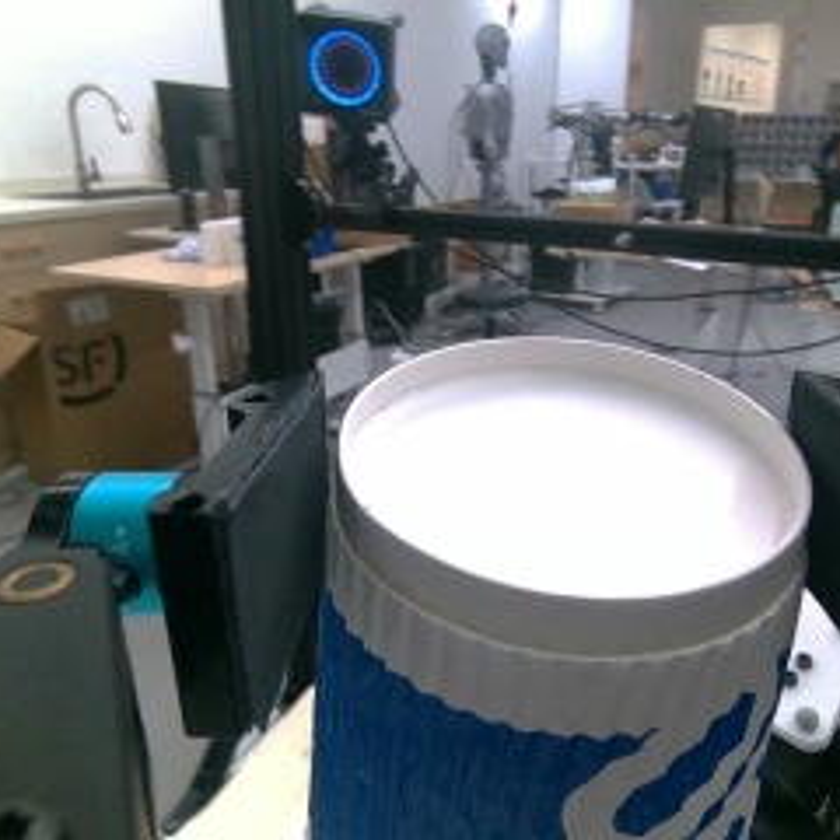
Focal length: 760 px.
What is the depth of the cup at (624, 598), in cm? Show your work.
Actual size ~ 5.2 cm
Opposite edges: (328, 581), (796, 609)
Size in pixels = sqrt((796 - 328)**2 + (609 - 581)**2) = 469 px
Distance from the camera = focal length * actual size / size in pixels = 760 * 5.2 / 469 = 8.4 cm
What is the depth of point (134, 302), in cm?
238.0
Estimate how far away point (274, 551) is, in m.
0.08
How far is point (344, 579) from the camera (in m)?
0.09
